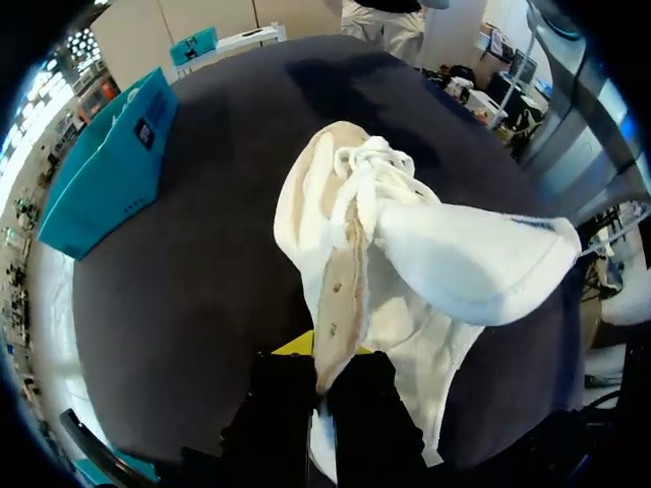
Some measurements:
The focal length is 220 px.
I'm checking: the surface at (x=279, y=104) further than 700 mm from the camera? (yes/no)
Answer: No
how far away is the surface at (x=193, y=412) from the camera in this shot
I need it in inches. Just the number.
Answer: 6.3
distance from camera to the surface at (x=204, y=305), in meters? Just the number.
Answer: 0.207
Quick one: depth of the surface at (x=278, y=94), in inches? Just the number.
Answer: 13.4
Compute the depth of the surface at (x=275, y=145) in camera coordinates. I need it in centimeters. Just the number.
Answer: 28.2
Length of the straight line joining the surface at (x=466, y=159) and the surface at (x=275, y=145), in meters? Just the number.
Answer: 0.302
